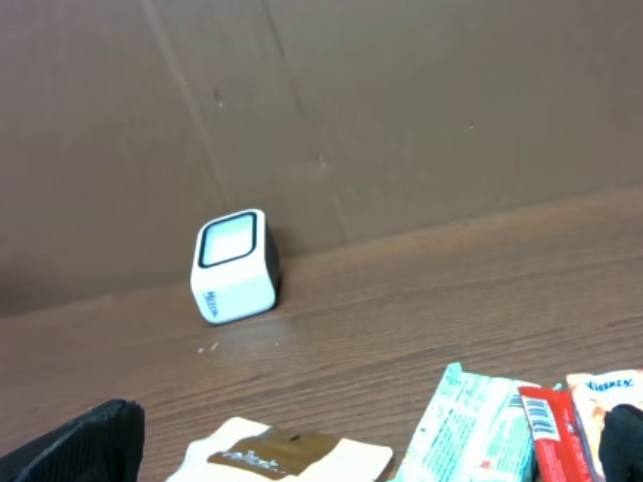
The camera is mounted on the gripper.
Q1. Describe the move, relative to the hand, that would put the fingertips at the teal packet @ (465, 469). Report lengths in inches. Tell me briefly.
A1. Roughly 2.0 in right, 5.9 in down and 4.7 in forward.

